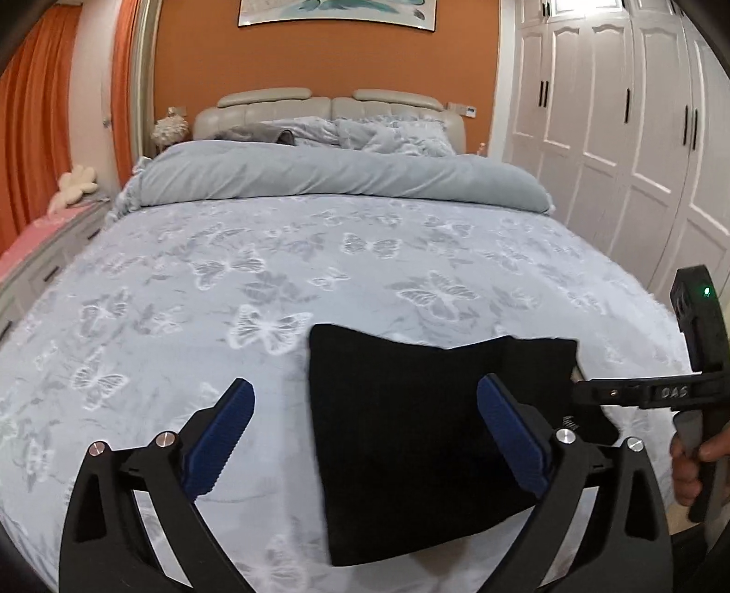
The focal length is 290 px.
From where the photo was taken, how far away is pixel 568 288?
0.514 meters

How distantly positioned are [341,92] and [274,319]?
1.922 m

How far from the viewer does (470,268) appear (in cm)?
54.9

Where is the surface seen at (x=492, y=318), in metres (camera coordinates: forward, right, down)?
(0.419, 0.202, 0.035)

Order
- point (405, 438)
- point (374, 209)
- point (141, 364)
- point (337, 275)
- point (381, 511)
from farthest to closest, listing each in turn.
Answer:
point (374, 209)
point (337, 275)
point (141, 364)
point (405, 438)
point (381, 511)

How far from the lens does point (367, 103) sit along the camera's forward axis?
1556 mm

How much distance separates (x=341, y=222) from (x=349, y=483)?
0.604 m

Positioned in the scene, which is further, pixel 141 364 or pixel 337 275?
pixel 337 275

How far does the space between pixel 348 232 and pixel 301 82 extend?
166.5 cm

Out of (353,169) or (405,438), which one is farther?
(353,169)

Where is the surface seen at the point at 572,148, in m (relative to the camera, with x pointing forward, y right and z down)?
(1.316, 1.375, -0.978)

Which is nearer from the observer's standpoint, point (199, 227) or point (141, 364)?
point (141, 364)

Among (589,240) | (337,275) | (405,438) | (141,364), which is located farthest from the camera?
(589,240)

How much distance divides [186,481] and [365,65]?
88.86 inches

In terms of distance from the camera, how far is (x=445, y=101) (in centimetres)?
178.7

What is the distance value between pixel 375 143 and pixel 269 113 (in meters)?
0.810

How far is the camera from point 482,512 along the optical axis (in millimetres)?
168

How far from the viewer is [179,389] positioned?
0.271m

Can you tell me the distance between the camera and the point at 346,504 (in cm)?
17.8

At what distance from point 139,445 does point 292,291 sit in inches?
12.68

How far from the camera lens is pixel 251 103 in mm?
1437

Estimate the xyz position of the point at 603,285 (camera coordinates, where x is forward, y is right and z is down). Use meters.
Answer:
(0.543, 0.616, -0.028)

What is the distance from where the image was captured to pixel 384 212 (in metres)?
0.790
